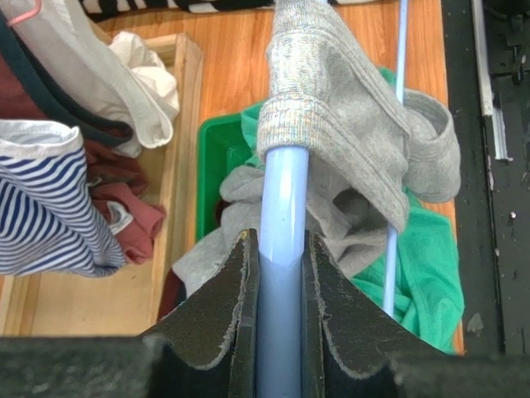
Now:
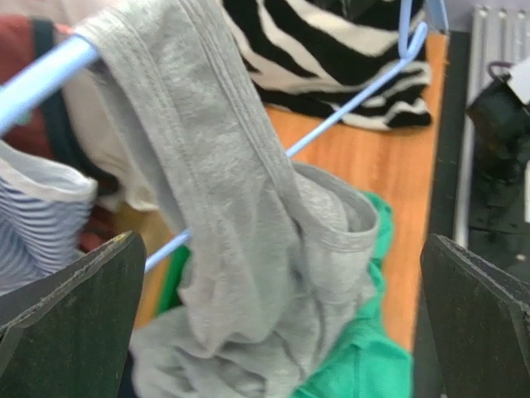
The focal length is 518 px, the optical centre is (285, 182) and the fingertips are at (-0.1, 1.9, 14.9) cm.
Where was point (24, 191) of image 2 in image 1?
[10, 155]
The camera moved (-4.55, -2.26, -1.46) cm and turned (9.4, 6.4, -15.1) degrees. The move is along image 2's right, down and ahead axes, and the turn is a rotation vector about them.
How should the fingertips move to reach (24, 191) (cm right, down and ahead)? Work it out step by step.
Match in image 1: (10, 155)
Lens distortion: small
Without the rotation = (10, 155) rotated by (-9.4, -6.4, 15.1) degrees = (-60, 157)
Shift in x = -60 - 24 = -84 px
Pixels from centre = -60 - 285 = -345 px
Depth = (focal length * move right - pixels from centre * move ahead) / shift = (518 * (-4.55) - (-345) * (-1.46)) / (-84) = (-2356.9 - 503.7) / (-84) = -2860.6 / (-84) = 34.1 cm
Right of the camera ~ -17.4 cm
Down from the camera ~ 0.6 cm
From the fingertips = (right, down, depth) - fingertips = (-17.4, 0.6, 34.1) - (-0.1, 1.9, 14.9) = (-17.3, -1.3, 19.2) cm
If I closed now, would that point be between the fingertips? no
